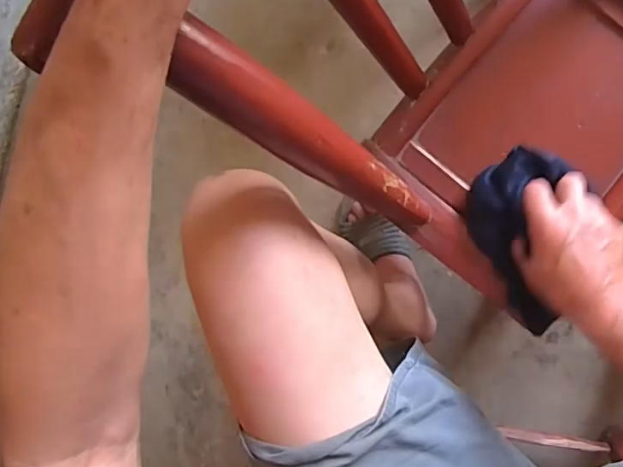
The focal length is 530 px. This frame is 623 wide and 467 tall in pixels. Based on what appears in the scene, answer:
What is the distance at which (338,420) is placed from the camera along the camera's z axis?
391 millimetres

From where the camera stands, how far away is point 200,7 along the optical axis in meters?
0.933

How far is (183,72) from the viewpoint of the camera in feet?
0.883

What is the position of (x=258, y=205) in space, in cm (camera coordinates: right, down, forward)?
(-3.9, -2.0, 38.0)

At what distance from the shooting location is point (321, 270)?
0.414m

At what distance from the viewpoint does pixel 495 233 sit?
0.446 m

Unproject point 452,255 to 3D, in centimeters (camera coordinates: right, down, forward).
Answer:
(13.3, 2.0, 48.2)

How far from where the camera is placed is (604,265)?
0.367 meters

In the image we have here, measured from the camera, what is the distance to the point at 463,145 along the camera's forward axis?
0.484 metres

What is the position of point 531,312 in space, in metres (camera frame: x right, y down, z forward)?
(0.205, 0.076, 0.460)

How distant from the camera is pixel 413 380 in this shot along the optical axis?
17.97 inches

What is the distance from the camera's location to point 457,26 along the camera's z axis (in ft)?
1.436
